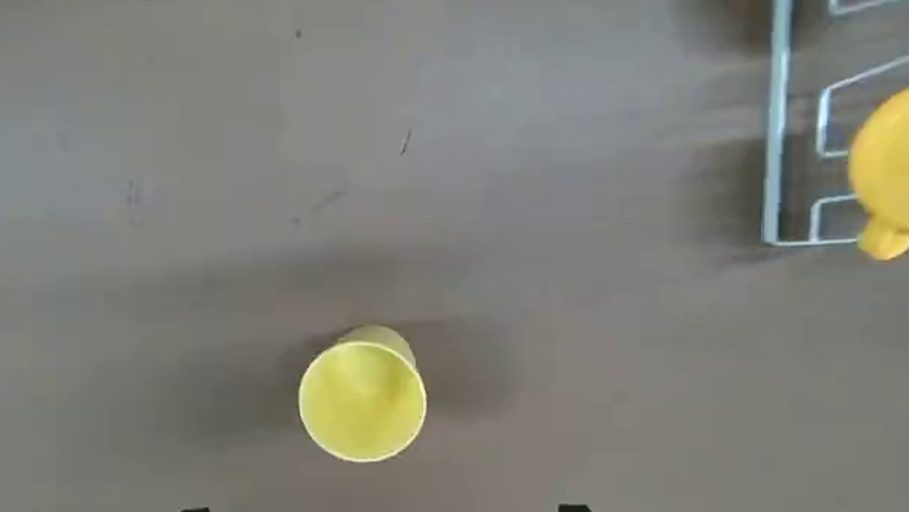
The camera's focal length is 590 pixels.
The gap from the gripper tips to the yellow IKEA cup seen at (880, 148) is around 27.5 centimeters.
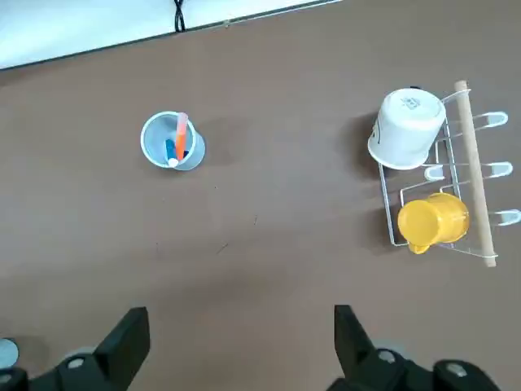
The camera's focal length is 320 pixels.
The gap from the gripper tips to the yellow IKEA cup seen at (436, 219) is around 36.0 centimeters.
